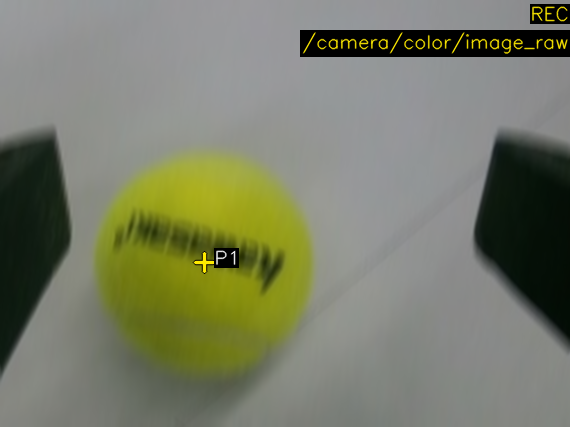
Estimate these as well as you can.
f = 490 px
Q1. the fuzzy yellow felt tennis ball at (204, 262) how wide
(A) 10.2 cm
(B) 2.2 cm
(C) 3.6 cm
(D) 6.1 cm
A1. D

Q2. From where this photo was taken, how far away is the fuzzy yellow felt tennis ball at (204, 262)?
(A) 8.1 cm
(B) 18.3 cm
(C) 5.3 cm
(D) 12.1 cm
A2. D

